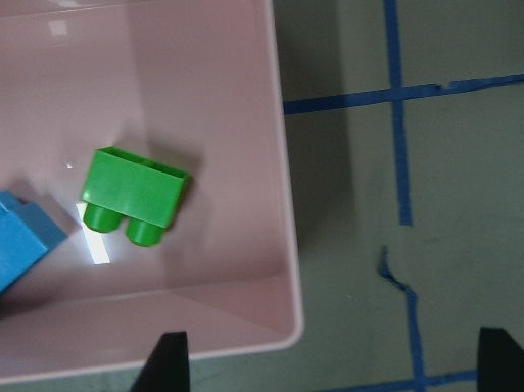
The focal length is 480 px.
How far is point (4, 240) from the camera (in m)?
0.332
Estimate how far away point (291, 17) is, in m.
0.357
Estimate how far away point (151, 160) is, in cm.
36.0
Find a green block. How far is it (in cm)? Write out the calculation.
Location: (140, 189)
Edge pixels: (84, 181), (174, 213)
Size in pixels = sqrt((174 - 84)^2 + (213 - 181)^2) = 96 px
Real size: about 6.5 cm
Depth = focal length * real size / size in pixels = 480 * 6.5 / 96 = 32.5 cm
